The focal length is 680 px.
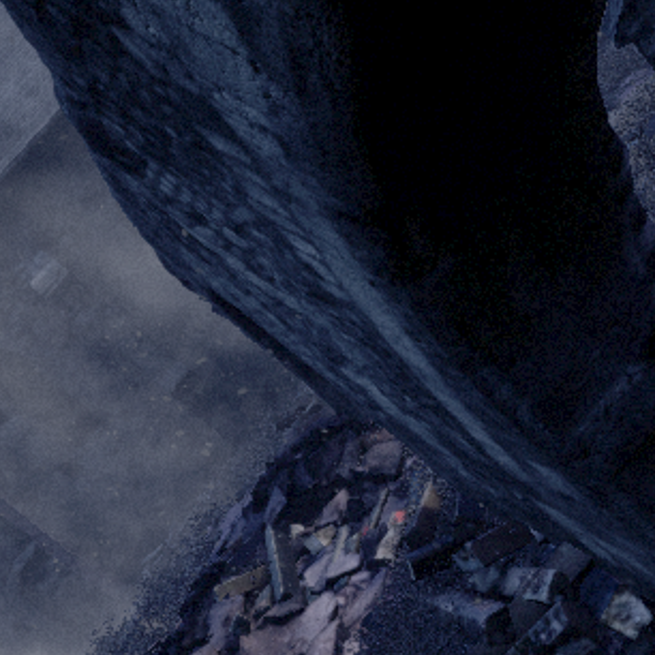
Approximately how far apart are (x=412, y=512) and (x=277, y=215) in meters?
4.34

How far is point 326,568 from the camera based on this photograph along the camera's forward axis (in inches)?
281

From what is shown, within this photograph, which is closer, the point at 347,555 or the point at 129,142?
the point at 129,142

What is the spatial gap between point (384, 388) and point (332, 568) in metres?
3.85

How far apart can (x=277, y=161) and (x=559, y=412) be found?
52.1 inches

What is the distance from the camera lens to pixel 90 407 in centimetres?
1411

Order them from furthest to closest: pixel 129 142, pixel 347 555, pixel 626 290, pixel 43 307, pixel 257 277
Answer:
pixel 43 307
pixel 347 555
pixel 257 277
pixel 129 142
pixel 626 290

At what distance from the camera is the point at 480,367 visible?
234 cm

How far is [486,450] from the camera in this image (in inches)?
133

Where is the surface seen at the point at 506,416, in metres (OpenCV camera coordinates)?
(0.63, 0.33, 2.45)

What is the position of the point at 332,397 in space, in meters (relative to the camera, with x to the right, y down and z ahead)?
(0.05, 0.91, 8.66)

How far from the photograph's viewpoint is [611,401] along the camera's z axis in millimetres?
2397

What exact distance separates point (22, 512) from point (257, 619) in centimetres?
809

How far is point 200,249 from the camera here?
4541 mm

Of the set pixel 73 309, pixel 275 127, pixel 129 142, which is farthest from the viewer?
pixel 73 309

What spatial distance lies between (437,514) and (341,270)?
13.0ft

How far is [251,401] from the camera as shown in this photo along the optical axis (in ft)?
48.2

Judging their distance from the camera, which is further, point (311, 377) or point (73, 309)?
point (73, 309)

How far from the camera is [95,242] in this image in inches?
549

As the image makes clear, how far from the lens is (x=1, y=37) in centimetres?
1494

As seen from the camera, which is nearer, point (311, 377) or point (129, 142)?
point (129, 142)

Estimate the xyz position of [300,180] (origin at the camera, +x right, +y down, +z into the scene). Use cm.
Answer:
(-7, -37, 182)

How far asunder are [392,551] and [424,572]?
1.32m
